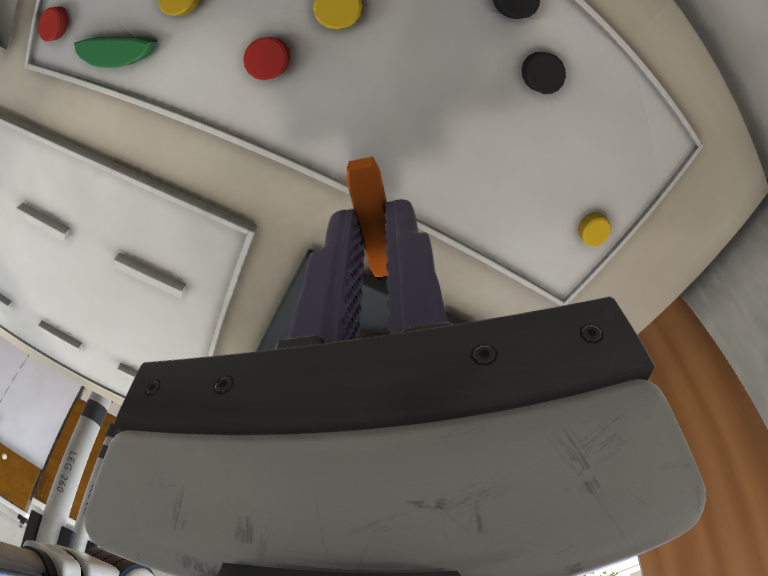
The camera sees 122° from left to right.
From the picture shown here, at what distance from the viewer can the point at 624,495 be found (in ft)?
0.113

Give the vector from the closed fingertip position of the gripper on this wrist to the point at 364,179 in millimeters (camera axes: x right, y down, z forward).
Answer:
(-4, -15, -17)

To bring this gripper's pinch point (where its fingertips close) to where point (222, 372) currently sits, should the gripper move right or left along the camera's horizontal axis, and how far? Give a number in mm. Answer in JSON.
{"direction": "left", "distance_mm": 30}

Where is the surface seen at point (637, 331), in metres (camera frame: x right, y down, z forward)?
(0.239, 0.041, 0.280)

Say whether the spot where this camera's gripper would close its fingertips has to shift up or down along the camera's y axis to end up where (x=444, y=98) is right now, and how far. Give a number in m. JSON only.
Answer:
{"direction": "up", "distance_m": 0.068}

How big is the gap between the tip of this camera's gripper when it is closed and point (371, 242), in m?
0.008

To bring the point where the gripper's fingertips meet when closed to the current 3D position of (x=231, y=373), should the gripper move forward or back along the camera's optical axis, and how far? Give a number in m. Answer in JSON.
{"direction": "back", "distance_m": 0.083}

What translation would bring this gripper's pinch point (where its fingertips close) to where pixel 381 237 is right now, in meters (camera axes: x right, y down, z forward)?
(0.003, 0.005, 0.000)

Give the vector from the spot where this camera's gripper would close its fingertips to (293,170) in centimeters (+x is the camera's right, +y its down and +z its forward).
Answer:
(-4.7, -3.9, 3.9)

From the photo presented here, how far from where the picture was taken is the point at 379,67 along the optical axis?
151mm

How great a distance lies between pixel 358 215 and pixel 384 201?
0.48 inches

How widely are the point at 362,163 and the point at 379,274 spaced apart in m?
0.052

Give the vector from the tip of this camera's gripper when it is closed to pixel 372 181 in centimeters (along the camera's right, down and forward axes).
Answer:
(-0.1, -1.4, -1.6)

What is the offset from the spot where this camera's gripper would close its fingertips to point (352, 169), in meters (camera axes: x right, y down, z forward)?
(-0.008, -0.018, -0.019)

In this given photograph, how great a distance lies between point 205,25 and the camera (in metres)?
0.130

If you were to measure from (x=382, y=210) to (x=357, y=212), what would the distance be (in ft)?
0.033

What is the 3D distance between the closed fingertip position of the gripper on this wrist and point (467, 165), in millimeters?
72

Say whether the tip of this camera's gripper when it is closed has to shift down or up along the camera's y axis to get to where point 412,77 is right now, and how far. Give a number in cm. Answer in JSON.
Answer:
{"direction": "up", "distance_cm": 7.6}

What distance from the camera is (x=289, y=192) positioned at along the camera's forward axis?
198 millimetres

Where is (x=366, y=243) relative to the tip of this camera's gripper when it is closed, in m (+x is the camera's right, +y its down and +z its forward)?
(-0.004, 0.008, 0.002)
